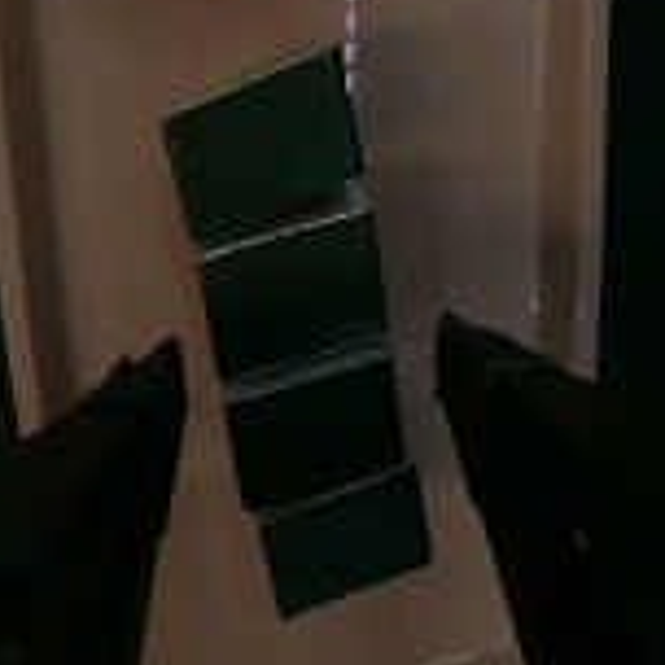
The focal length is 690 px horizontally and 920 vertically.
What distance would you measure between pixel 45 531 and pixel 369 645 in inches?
6.57

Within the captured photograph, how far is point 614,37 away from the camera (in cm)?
19.8

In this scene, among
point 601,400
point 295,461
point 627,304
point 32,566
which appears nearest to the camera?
point 32,566

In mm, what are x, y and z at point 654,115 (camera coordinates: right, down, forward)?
(93, -47, 202)

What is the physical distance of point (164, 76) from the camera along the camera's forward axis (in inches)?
7.01

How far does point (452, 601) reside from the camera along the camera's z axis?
0.231 metres

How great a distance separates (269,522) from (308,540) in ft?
0.034

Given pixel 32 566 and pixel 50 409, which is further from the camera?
pixel 50 409

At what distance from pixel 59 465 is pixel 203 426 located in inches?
4.51

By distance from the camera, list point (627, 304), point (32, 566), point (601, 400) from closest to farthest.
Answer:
point (32, 566) < point (601, 400) < point (627, 304)

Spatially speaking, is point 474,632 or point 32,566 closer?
point 32,566

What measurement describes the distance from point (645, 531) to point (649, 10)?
5.98 inches

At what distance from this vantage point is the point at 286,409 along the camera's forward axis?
0.165m

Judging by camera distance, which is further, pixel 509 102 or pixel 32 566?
pixel 509 102

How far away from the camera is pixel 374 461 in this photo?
171 mm

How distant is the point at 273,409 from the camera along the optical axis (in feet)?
0.540

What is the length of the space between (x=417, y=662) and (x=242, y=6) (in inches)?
6.49

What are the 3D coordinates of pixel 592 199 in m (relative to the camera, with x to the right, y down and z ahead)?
(0.074, -0.029, 0.201)

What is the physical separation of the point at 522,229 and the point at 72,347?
0.136m

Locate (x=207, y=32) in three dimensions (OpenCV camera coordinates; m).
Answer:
(-0.033, -0.060, 0.178)

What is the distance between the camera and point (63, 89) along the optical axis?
6.92 inches

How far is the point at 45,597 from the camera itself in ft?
0.241

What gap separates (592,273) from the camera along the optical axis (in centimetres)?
20.6
